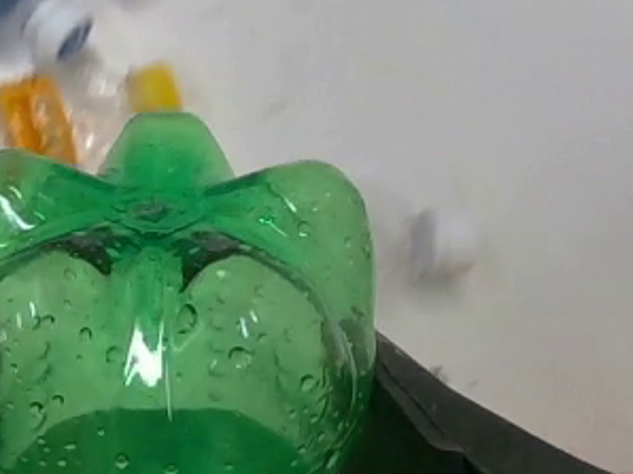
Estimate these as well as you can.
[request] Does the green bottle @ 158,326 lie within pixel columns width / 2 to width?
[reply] no
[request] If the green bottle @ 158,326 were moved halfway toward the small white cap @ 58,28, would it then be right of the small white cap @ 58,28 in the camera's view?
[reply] yes
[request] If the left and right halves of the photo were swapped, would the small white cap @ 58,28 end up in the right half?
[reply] yes
